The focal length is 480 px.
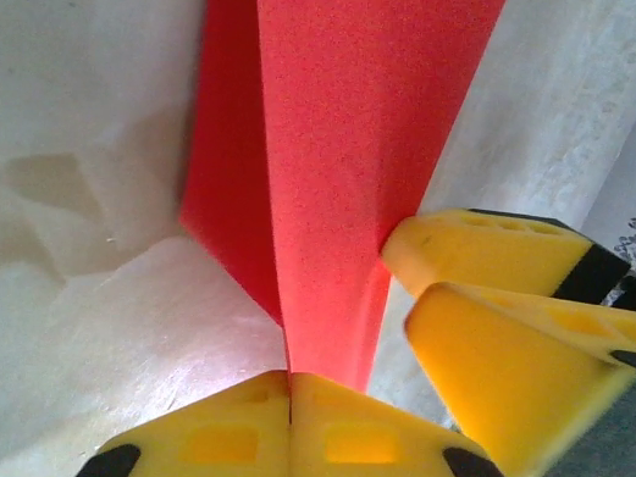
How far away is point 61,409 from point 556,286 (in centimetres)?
14.3

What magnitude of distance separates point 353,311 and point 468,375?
5.5 centimetres

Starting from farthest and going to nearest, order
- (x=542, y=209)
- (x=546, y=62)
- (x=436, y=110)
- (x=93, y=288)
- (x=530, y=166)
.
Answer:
1. (x=542, y=209)
2. (x=530, y=166)
3. (x=546, y=62)
4. (x=436, y=110)
5. (x=93, y=288)

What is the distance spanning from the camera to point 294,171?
9.9 centimetres

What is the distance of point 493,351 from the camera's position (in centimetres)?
9.7

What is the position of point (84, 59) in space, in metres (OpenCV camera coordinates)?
(-0.030, -0.023, 0.058)

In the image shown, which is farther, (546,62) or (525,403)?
(546,62)

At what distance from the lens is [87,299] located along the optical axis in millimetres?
75

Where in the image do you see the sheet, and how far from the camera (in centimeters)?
[355,109], 10.5 centimeters

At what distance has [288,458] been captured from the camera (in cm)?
6.3

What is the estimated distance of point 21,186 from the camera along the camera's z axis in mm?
59

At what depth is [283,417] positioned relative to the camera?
7.3 cm

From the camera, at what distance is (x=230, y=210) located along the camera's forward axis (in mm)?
89

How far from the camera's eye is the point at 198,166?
0.260 ft

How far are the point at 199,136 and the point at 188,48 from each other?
14 millimetres

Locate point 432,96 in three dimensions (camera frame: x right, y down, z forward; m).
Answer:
(0.031, -0.039, 0.132)

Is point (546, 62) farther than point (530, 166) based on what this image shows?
No

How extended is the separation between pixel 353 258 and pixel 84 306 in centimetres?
7.7
